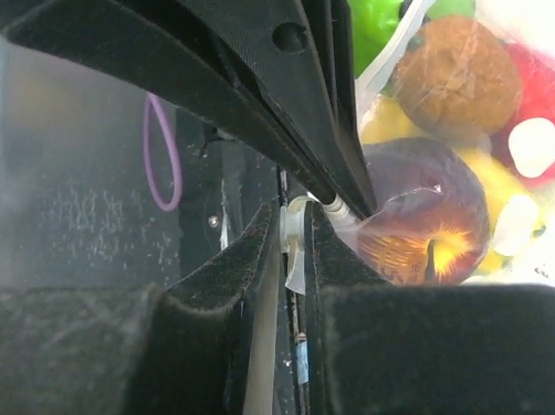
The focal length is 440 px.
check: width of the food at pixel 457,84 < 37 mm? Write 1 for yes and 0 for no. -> 0
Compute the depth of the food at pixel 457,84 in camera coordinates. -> 197 mm
